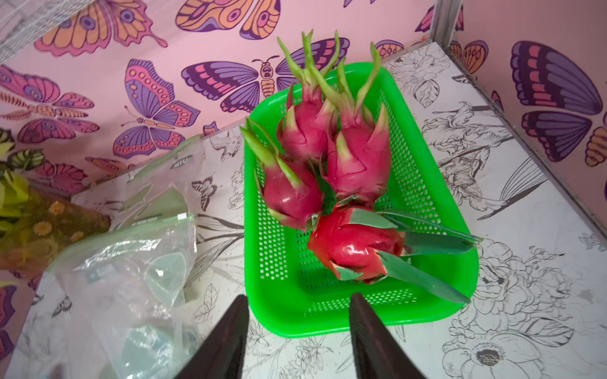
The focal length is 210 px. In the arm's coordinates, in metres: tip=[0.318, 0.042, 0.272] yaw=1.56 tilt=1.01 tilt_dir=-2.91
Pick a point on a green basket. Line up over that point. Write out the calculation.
Green basket: pixel (328, 317)
Where the gripper would land: (362, 311)
Gap right in the picture ≈ -0.028 m
Gap up in the picture ≈ -0.006 m
Picture right, in the arm's axes = (cos(yaw), sin(yaw)) = (cos(1.56), sin(1.56)) = (0.011, 1.000)
Picture up, in the arm's axes = (-sin(yaw), cos(yaw)) = (-1.000, 0.011)
Move = gap right × picture right + gap up × picture up = -0.028 × (0.011, 1.000) + (-0.006) × (-1.000, 0.011) = (0.006, -0.028) m
New position = tip + move = (0.318, 0.042) + (0.006, -0.028) = (0.324, 0.014) m
Length of the move = √(0.006² + (-0.028)²) = 0.029 m
Lined up to begin with (within 0.02 m)? 0.029 ≥ 0.02, so no
